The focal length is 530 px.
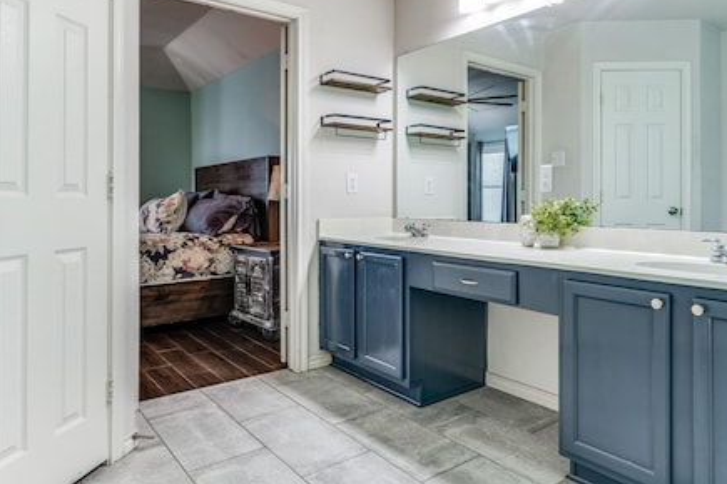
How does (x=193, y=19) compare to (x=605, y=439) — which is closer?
(x=605, y=439)

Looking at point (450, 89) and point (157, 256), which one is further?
point (157, 256)

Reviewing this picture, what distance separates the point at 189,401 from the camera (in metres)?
2.85

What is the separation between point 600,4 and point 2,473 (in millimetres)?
2774

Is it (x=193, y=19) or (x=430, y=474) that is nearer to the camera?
(x=430, y=474)

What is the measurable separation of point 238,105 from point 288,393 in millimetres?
3815

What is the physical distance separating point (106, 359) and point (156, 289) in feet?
6.82

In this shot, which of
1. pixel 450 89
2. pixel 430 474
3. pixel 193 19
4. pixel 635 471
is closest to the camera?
pixel 635 471

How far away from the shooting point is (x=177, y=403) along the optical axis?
2834 millimetres

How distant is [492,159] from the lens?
2.81 meters

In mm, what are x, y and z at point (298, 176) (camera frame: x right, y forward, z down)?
(-364, 3102, -388)

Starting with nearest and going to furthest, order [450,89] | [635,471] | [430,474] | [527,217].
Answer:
1. [635,471]
2. [430,474]
3. [527,217]
4. [450,89]

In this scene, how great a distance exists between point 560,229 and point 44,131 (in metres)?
2.02

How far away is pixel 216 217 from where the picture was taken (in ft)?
15.5

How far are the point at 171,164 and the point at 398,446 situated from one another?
5867mm

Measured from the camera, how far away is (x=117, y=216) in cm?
219

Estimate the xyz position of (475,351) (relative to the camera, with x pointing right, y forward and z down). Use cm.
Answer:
(62, 287, 59)

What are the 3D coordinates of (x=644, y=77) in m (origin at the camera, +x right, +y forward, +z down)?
(1.19, 2.08, -0.70)

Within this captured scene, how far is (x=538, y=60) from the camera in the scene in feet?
8.18

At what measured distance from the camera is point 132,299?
2375mm

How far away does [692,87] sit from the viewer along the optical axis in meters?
1.93

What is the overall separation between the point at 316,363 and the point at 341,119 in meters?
1.47

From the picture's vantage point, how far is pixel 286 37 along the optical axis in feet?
10.4
